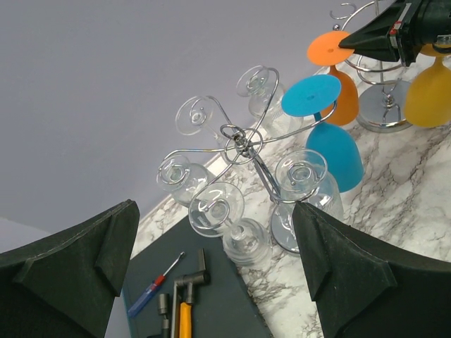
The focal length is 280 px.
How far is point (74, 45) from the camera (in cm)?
51.4
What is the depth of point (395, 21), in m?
0.366
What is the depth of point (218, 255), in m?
0.625
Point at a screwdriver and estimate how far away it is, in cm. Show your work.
Location: (151, 291)
Edges: (128, 315), (185, 254)
Size in the image = sqrt((185 - 128)**2 + (315 - 254)**2) = 83 px
Real size ~ 19.3 cm
Distance from the camera = focal length * real size / size in the image = 280 * 19.3 / 83 = 65.1 cm
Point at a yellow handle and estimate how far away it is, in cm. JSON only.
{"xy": [185, 308], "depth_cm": 58.1}
